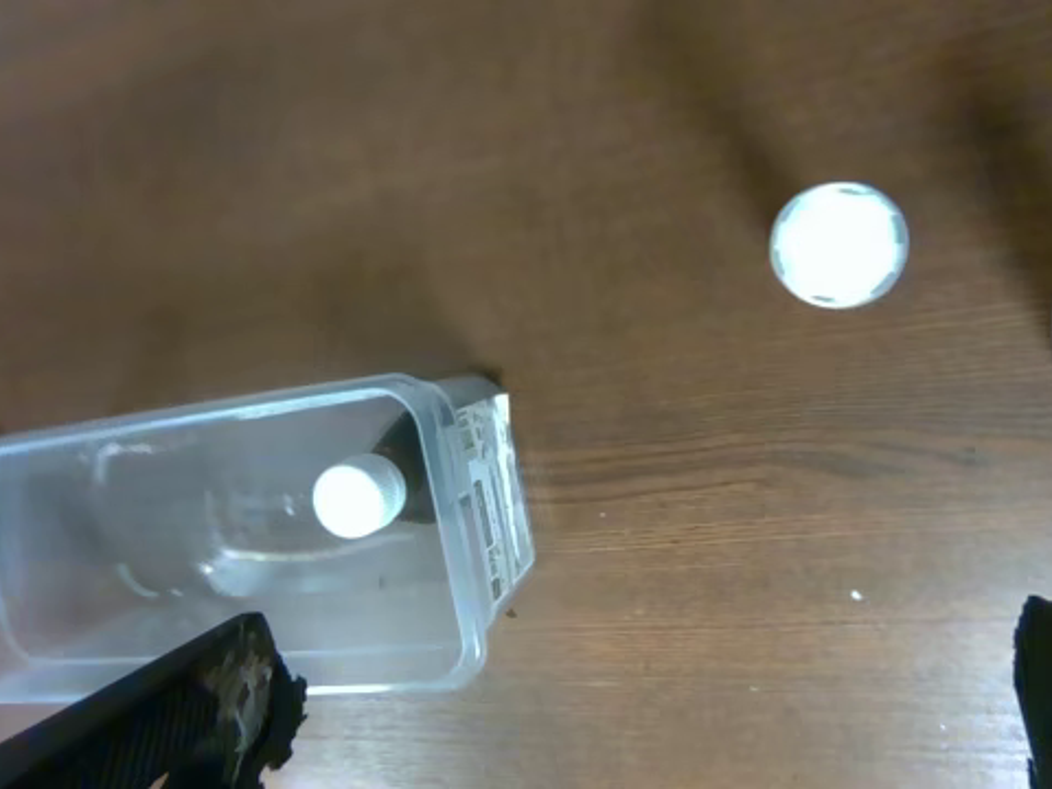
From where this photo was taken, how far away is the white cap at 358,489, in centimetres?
Approximately 27.2 centimetres.

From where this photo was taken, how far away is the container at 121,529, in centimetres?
Approximately 45.4 centimetres.

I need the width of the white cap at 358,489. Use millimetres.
I'd say 36 millimetres.

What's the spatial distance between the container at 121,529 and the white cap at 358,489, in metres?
roughly 0.291 metres

